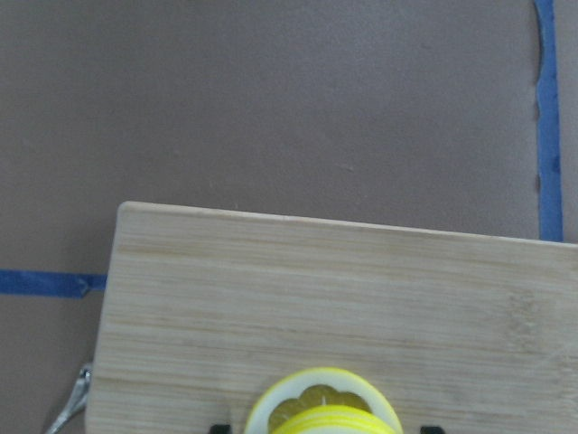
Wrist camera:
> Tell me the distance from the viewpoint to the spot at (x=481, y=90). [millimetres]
Roughly 190 millimetres.
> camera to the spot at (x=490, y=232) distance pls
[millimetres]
Roughly 180 millimetres.
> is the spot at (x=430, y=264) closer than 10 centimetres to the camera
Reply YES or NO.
NO.
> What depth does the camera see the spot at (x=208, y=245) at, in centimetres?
Roughly 15.9 centimetres.
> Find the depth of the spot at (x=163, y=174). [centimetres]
Roughly 18.2 centimetres.
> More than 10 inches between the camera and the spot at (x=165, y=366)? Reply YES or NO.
NO.
